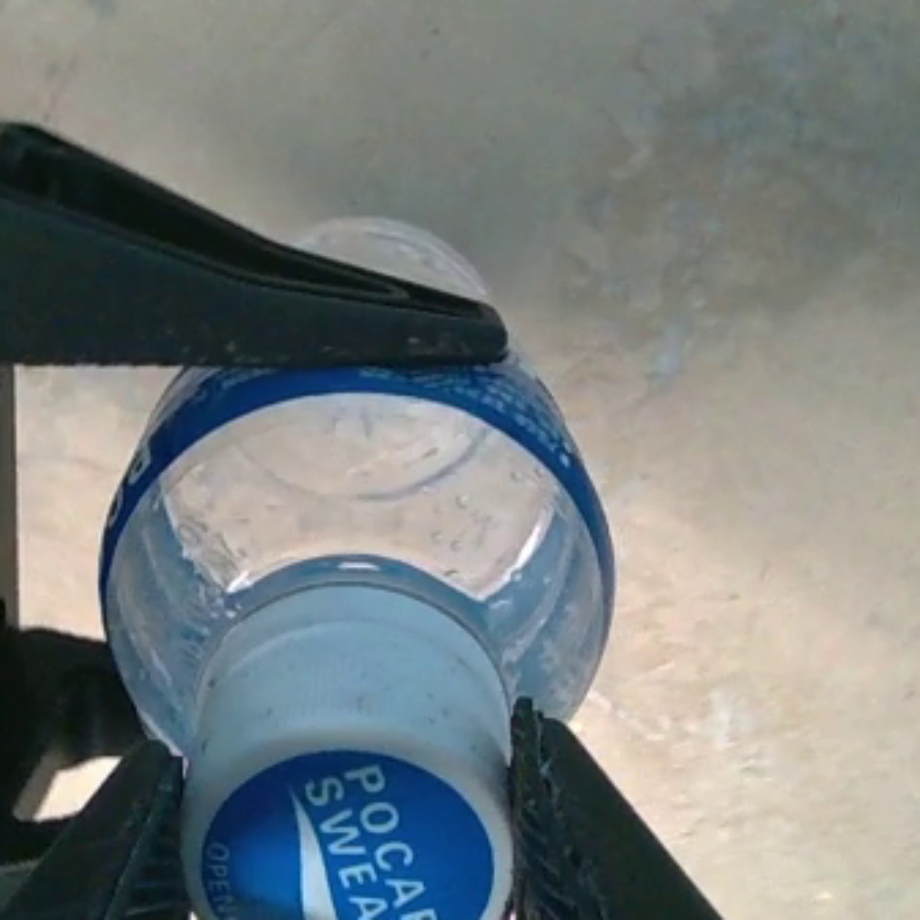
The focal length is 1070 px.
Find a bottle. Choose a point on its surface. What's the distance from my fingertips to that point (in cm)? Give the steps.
Where the fingertips would meet: pixel (352, 787), depth ≈ 9.6 cm
Bottle: pixel (356, 558), depth ≈ 11.3 cm
Forward = object depth - fingertip depth = 11.3 - 9.6 = 1.7 cm
Right of the fingertips ≈ 0.1 cm
Down from the fingertips ≈ -1.8 cm
Distance = sqrt(forward^2 + right^2 + down^2) = sqrt(1.7^2 + 0.1^2 + (-1.8)^2) = 2.5 cm
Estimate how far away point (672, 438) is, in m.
0.32
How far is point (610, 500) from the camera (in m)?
0.32
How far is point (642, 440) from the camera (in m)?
0.32
